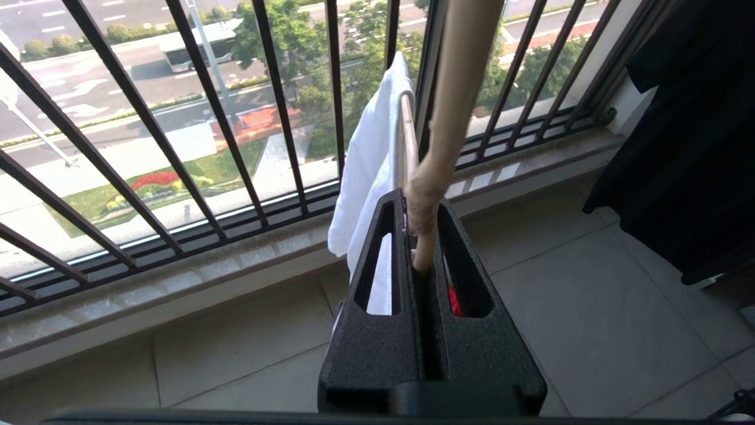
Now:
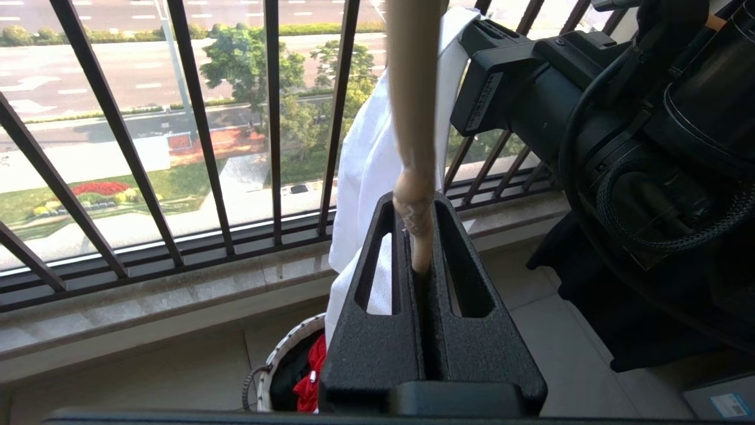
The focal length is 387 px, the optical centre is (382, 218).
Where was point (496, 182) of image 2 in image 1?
[538, 125]
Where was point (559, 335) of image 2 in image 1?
[605, 264]
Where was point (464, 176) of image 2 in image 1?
[506, 122]
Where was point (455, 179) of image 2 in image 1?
[497, 126]
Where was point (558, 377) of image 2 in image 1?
[605, 301]
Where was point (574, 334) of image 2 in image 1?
[620, 262]
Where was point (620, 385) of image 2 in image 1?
[673, 306]
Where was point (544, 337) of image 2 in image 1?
[590, 266]
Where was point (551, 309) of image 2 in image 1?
[595, 240]
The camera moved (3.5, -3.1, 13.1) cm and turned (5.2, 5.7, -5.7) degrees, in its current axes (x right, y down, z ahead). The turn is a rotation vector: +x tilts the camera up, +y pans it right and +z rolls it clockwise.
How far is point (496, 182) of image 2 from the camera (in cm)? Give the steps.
In image 1: (538, 125)
Lens distortion: small
Without the rotation = (538, 125) rotated by (-5.2, -5.7, 5.7) degrees = (499, 177)
Shift in y = 177 - 182 = -5 px, too small to triangulate
Estimated depth ≈ 118.8 cm
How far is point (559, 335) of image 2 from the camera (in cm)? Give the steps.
In image 1: (605, 264)
Lens distortion: small
Without the rotation = (605, 264) rotated by (-5.2, -5.7, 5.7) degrees = (553, 316)
Shift in y = 316 - 335 = -19 px
Pixels from centre = 316 - 218 = 98 px
Depth = (focal length * move down - pixels from centre * move ahead) / shift = (387 * (-3.1) - 98 * 13.1) / (-19) = (-1199.7 - 1283.8) / (-19) = -2483.5 / (-19) = 130.7 cm
